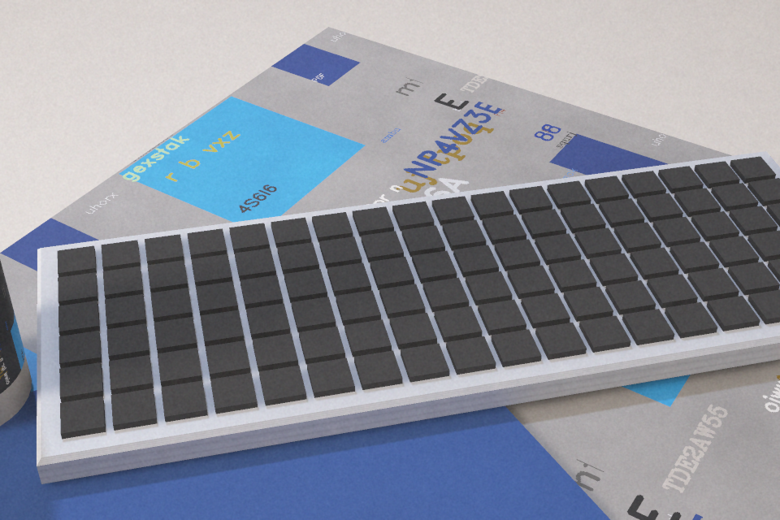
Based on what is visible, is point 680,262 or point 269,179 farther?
point 269,179

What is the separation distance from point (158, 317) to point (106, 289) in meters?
0.030

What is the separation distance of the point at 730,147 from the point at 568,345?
5.163 feet

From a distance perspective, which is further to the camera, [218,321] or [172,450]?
[218,321]

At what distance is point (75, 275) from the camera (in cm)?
50.3

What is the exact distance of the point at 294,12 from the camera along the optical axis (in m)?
2.310

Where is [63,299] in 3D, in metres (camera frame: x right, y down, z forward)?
(-0.137, 0.017, 0.487)

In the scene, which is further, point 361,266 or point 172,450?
point 361,266

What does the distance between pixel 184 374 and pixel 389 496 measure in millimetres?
94

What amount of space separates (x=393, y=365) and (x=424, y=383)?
14 millimetres

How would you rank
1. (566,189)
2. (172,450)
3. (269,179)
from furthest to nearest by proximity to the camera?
(269,179)
(566,189)
(172,450)

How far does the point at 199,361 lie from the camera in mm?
458

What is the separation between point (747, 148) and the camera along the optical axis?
6.366 feet

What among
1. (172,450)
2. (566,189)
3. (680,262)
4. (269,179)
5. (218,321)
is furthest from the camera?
(269,179)

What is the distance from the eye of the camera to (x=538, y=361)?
46.3 cm

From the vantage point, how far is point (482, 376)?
45.7 centimetres

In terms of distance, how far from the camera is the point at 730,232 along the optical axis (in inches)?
20.66

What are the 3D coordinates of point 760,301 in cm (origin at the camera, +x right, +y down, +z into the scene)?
(15.6, 1.8, 48.8)

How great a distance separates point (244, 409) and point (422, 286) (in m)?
0.100

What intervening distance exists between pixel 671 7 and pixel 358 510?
208.6 cm

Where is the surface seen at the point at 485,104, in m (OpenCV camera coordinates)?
(0.053, -0.087, 0.645)

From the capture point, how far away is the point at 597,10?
2.325m

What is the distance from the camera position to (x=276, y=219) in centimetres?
53.5
